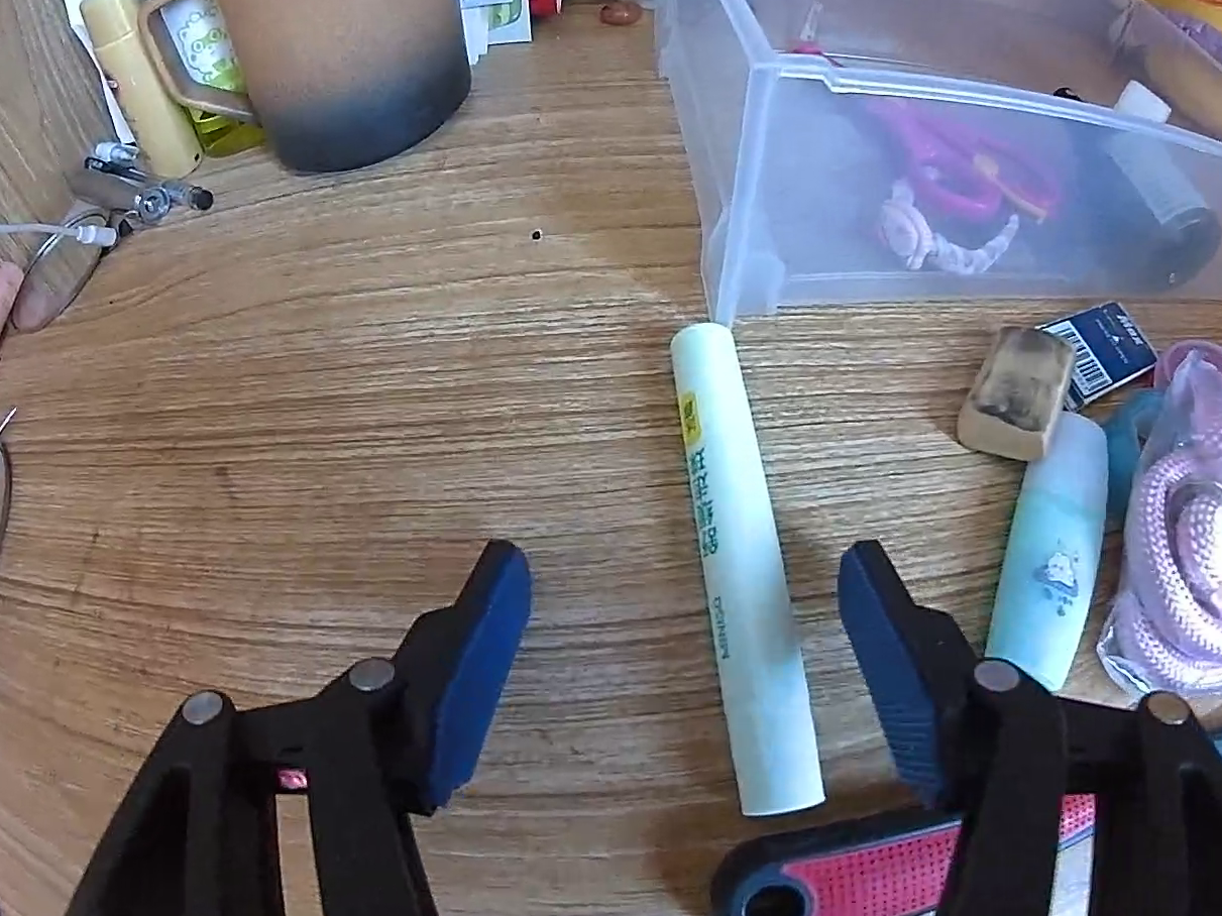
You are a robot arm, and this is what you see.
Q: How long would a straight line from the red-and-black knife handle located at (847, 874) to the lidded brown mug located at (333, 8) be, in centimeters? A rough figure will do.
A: 25 centimeters
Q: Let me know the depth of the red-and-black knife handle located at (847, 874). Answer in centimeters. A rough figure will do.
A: 8 centimeters
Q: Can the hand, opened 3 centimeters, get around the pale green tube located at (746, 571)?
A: Yes
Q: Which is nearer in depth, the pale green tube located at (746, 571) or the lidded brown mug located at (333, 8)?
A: The pale green tube
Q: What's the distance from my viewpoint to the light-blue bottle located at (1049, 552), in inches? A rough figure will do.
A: 5 inches
